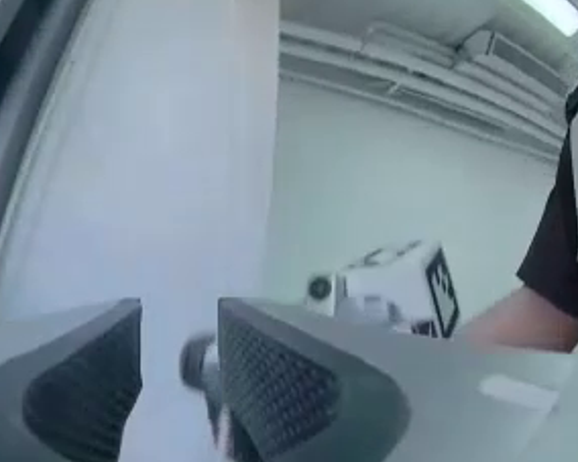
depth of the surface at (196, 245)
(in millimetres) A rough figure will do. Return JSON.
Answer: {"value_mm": 249}
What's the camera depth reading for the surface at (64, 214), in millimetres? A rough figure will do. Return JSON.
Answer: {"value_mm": 205}
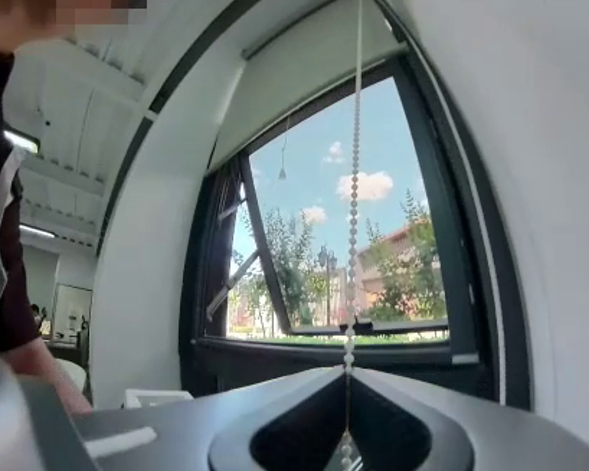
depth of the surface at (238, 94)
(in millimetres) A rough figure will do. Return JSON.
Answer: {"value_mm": 889}
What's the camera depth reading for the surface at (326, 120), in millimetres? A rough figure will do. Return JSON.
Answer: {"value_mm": 689}
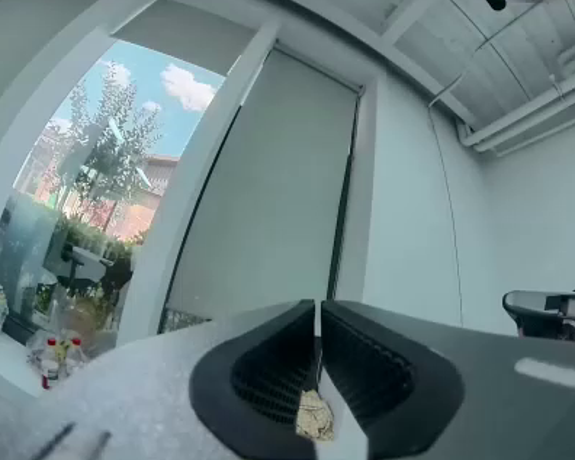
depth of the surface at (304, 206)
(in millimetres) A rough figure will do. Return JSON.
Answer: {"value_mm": 1088}
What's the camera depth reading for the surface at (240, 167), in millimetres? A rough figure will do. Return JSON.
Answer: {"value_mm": 992}
